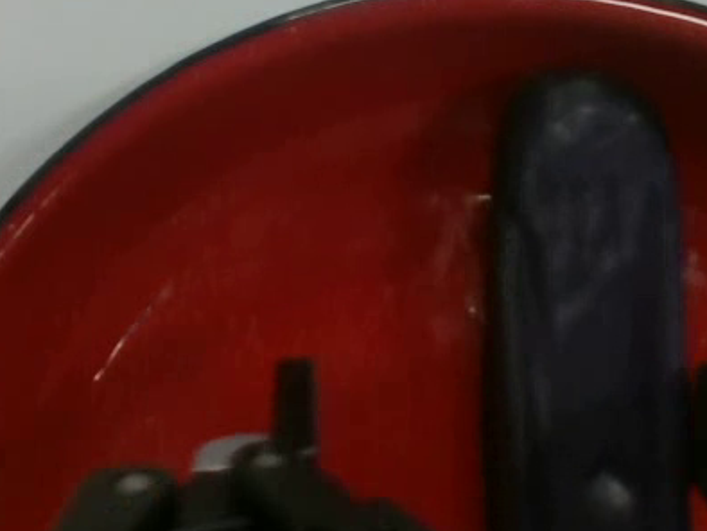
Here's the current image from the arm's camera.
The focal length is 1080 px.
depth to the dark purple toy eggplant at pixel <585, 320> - 21.6 cm
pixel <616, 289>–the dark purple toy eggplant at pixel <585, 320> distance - 0.9 cm
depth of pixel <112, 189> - 24.9 cm
